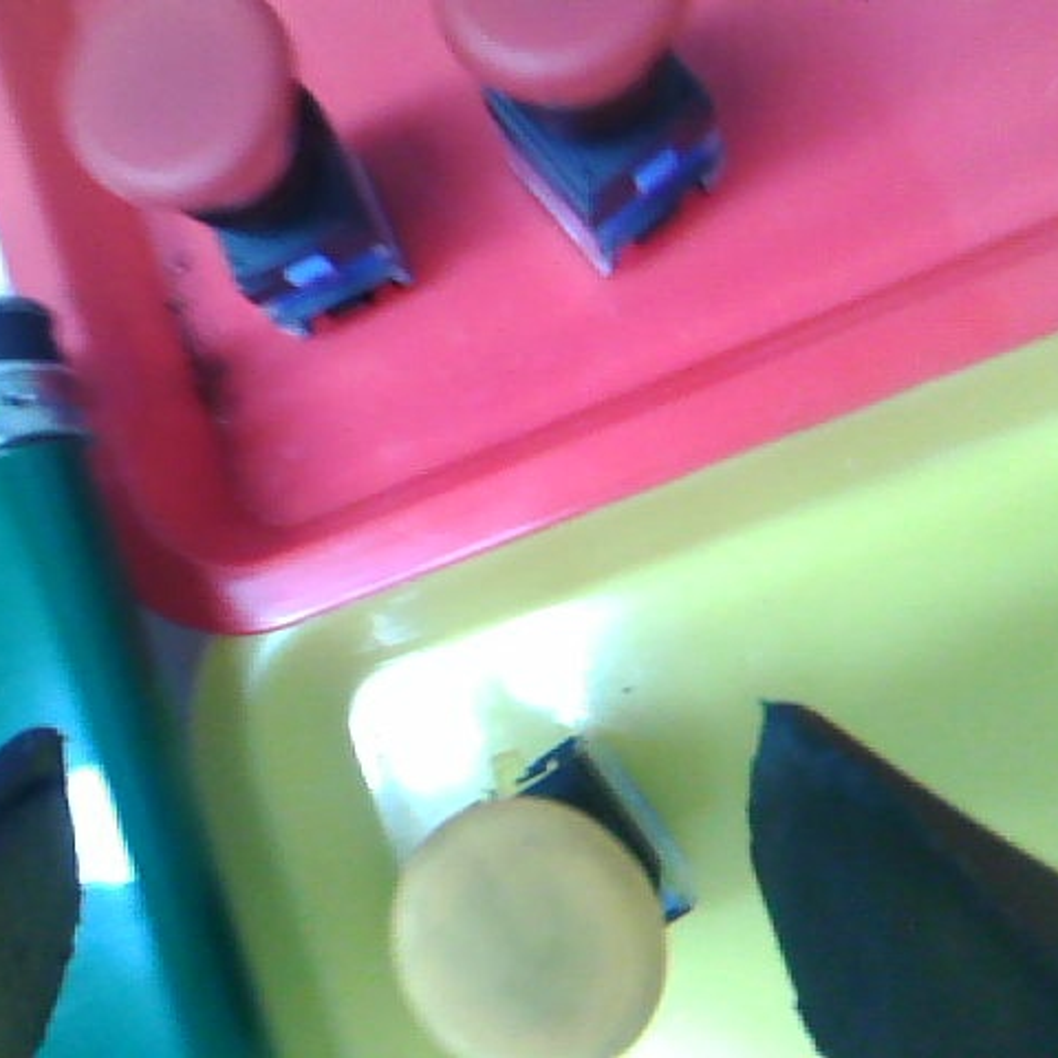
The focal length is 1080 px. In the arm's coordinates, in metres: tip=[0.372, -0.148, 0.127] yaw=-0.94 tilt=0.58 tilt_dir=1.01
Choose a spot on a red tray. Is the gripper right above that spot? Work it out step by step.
Red tray: at (907, 221)
Going straight down, the gripper lands at: (542, 757)
Gap right in the image ≈ 0.075 m
Gap up in the image ≈ 0.103 m
Image right, in the arm's axes = (cos(yaw), sin(yaw)) = (cos(-0.94), sin(-0.94)) = (0.590, -0.808)
Image up, in the arm's axes = (-sin(yaw), cos(yaw)) = (0.808, 0.590)
Move = gap right × image right + gap up × image up = 0.075 × (0.590, -0.808) + 0.103 × (0.808, 0.590) = (0.127, 0.000) m
Target = tip + move = (0.372, -0.148) + (0.127, 0.000) = (0.499, -0.148) m
Length of the move = √(0.127² + 0.000²) = 0.127 m
Lined up (within 0.02 m)? 0.127 ≥ 0.02, so no
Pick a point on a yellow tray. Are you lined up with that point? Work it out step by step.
Yellow tray: at (898, 571)
Going straight down, the gripper lands at: (542, 757)
Gap right in the image ≈ 0.067 m
Gap up in the image ≈ 0.033 m
Image right, in the arm's axes = (cos(yaw), sin(yaw)) = (cos(-0.94), sin(-0.94)) = (0.590, -0.808)
Image up, in the arm's axes = (-sin(yaw), cos(yaw)) = (0.808, 0.590)
Move = gap right × image right + gap up × image up = 0.067 × (0.590, -0.808) + 0.033 × (0.808, 0.590) = (0.066, -0.035) m
Target = tip + move = (0.372, -0.148) + (0.066, -0.035) = (0.438, -0.183) m
Length of the move = √(0.066² + (-0.035)²) = 0.075 m
Lined up (within 0.02 m)? 0.075 ≥ 0.02, so no
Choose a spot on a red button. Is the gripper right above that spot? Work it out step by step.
Red button: at (181, 87)
Going straight down, the gripper lands at: (542, 757)
Gap right in the image ≈ -0.043 m
Gap up in the image ≈ 0.106 m
Image right, in the arm's axes = (cos(yaw), sin(yaw)) = (cos(-0.94), sin(-0.94)) = (0.590, -0.808)
Image up, in the arm's axes = (-sin(yaw), cos(yaw)) = (0.808, 0.590)
Move = gap right × image right + gap up × image up = -0.043 × (0.590, -0.808) + 0.106 × (0.808, 0.590) = (0.060, 0.097) m
Target = tip + move = (0.372, -0.148) + (0.060, 0.097) = (0.432, -0.051) m
Length of the move = √(0.060² + 0.097²) = 0.114 m
Lined up (within 0.02 m)? 0.114 ≥ 0.02, so no
